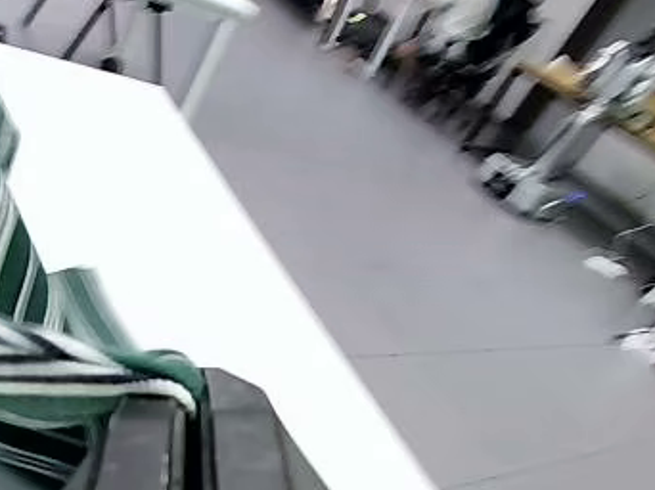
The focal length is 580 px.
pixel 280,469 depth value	2.5 in
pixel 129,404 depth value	2.8 in
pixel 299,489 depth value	2.5 in
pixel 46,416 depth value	3.0 in
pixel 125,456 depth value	2.5 in
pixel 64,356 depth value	3.1 in
